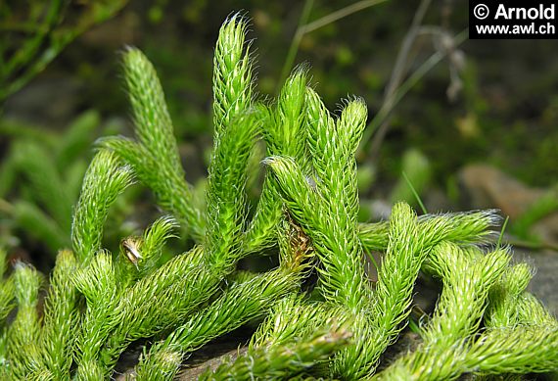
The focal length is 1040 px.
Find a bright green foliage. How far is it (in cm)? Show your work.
Position in the image: (155, 143)
Edge pixels: (125, 53), (196, 237)
Span in pixels = √((196 - 125)² + (237 - 53)²) = 197 px
Physical span ≈ 5.5 cm
Distance from the camera = focal length × physical span / span in pixels = 1040 × 5.5 / 197 = 29.0 cm
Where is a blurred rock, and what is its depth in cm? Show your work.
Position in the image: (495, 190)
Edge pixels: (458, 176), (533, 202)
Span in pixels = √((533 - 458)² + (202 - 176)²) = 79 px
Physical span ≈ 3.5 cm
Distance from the camera = focal length × physical span / span in pixels = 1040 × 3.5 / 79 = 46.1 cm
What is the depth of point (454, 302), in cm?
24.0
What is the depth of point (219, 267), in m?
0.253
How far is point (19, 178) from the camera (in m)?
0.428
